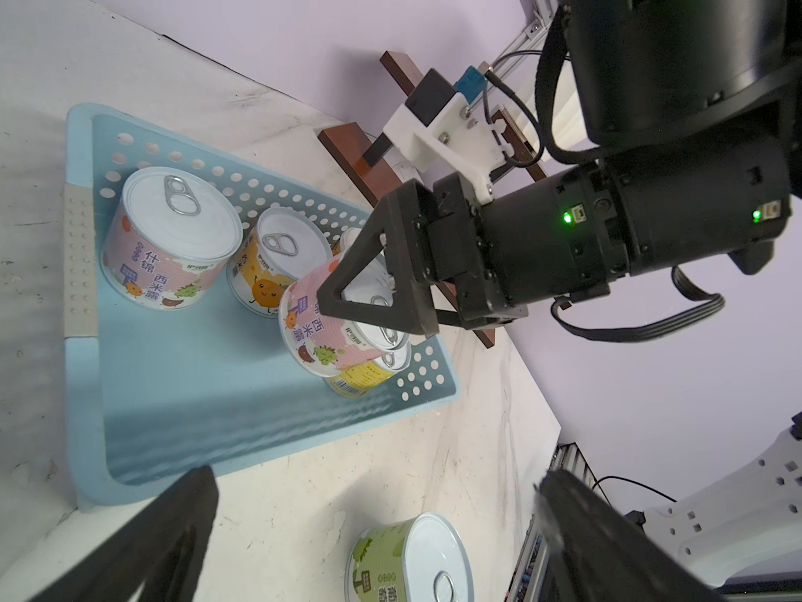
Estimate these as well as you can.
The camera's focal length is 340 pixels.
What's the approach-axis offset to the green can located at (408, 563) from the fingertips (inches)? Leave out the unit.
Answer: 2.5
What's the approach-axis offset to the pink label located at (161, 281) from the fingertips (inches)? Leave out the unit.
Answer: 5.6
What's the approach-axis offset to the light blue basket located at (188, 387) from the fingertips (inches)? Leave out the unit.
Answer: 4.9
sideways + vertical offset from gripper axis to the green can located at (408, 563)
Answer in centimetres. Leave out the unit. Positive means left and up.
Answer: [-1.8, -16.4]
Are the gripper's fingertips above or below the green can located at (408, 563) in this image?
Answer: above
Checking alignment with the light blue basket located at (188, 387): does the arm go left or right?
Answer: left
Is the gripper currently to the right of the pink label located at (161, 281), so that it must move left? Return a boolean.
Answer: true
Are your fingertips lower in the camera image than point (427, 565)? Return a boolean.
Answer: false
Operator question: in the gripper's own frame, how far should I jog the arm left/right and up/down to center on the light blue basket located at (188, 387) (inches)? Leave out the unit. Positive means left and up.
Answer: [5.4, -2.9]
